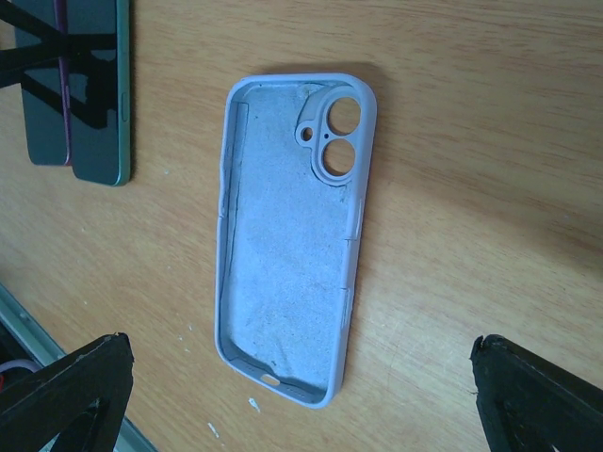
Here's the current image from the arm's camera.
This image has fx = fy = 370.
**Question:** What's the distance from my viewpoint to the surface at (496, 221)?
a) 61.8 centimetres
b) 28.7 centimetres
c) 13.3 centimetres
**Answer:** c) 13.3 centimetres

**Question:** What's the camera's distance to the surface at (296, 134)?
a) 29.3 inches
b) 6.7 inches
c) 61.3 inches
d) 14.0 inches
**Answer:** b) 6.7 inches

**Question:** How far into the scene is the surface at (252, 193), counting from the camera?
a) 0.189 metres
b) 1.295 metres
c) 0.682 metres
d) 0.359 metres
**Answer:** a) 0.189 metres

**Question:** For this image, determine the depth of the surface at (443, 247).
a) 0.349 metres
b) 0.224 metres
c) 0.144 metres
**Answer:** c) 0.144 metres

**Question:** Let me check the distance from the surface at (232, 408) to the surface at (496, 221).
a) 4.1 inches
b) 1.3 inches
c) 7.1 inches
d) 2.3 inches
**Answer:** c) 7.1 inches

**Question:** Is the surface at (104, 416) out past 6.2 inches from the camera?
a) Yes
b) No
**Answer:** b) No

